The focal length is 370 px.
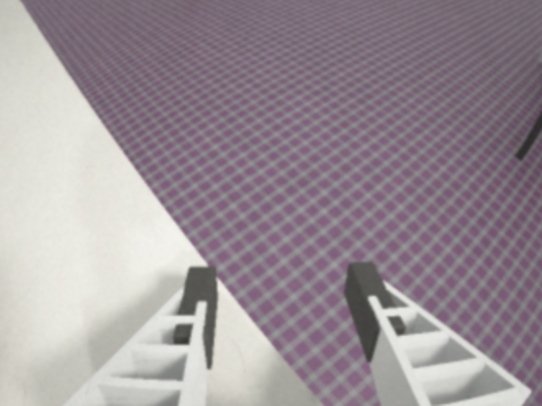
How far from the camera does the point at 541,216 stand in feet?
3.72

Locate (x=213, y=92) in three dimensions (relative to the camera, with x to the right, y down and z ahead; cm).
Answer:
(-24.8, -48.8, 157.0)

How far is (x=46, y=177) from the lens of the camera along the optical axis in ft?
0.51

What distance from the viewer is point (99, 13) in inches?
88.25

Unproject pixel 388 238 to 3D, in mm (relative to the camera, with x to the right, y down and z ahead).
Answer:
(373, 108, 1127)

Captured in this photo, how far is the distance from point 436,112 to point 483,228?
0.57 m

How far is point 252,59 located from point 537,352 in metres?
1.68

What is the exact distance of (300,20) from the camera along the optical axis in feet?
6.26

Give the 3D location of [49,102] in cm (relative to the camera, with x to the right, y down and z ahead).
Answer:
(-13.3, -6.3, 19.2)

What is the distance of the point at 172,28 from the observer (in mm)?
1957

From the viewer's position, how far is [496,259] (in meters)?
1.06

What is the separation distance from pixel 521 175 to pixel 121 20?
2.41 metres

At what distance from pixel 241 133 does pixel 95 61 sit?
111.4cm

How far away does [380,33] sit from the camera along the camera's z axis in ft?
5.94

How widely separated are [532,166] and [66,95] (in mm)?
1620

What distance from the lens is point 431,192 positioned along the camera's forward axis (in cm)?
121.7

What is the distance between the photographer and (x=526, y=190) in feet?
3.95
